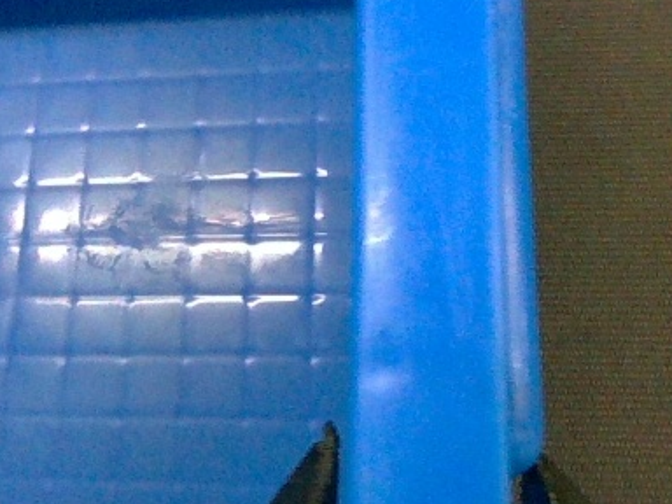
Looking through the camera, the point at (265, 247) is about 0.235m away.
Measured point to point, the point at (13, 331) and the point at (553, 319) are 0.183m apart.
Measured in 3D, the distance from the point at (217, 37) to the point at (97, 252) is 0.089m.
Of the point at (364, 329) and the point at (217, 37), the shallower in depth is the point at (364, 329).
Measured in 3D, the distance from the point at (193, 349) to the point at (364, 329) is 0.166m.
